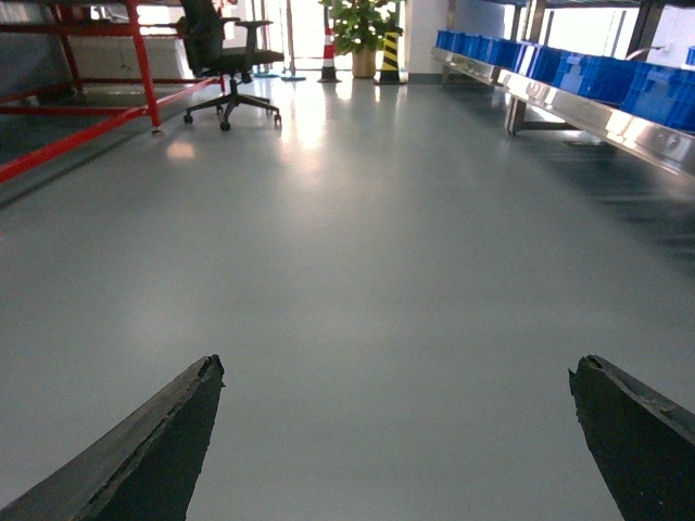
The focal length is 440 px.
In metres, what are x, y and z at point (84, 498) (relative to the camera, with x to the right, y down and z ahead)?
(-0.038, 0.033, 0.061)

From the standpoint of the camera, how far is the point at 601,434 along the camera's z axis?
8.9cm

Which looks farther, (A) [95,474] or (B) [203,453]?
(B) [203,453]

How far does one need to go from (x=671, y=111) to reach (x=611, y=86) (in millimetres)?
388

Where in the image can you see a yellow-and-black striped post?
[391, 55]

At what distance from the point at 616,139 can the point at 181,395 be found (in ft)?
5.521

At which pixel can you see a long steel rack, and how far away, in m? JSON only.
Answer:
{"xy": [608, 110], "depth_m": 1.478}

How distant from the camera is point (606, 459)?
8.8 cm

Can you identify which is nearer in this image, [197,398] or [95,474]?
[95,474]

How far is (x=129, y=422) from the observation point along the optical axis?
3.03 inches

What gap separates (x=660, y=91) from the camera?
1322 millimetres

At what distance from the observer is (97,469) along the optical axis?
66 mm

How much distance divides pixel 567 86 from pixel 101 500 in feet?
6.903

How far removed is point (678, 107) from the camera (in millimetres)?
1256

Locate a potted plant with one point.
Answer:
[356,27]

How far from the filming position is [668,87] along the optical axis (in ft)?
4.242

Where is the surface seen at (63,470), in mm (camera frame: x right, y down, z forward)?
(-46, 32, 68)

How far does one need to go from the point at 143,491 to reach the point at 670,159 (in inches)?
58.73

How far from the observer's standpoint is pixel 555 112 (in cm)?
182.7
